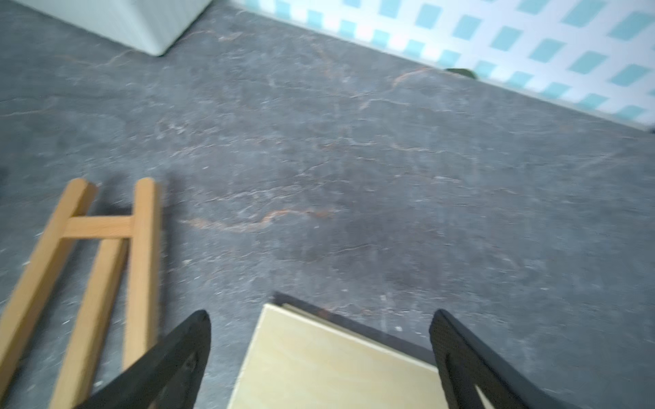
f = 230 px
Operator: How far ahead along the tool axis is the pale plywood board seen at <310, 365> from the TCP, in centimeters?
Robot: 7.0 cm
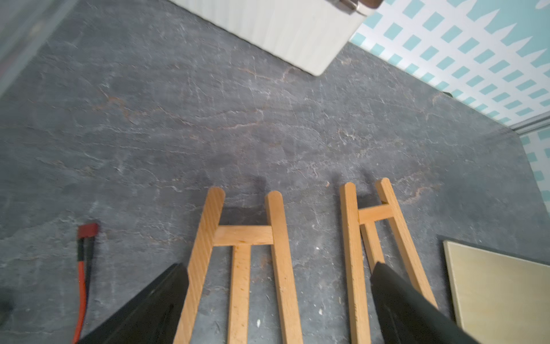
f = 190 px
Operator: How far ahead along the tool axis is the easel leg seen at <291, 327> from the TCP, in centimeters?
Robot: 4.2 cm
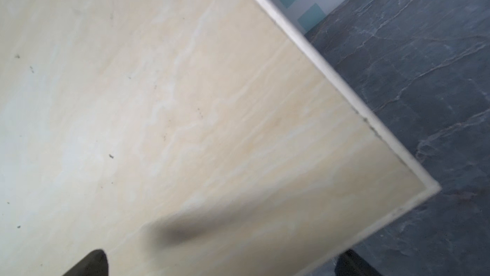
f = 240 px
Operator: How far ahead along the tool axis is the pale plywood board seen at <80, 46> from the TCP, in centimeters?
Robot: 4.0 cm
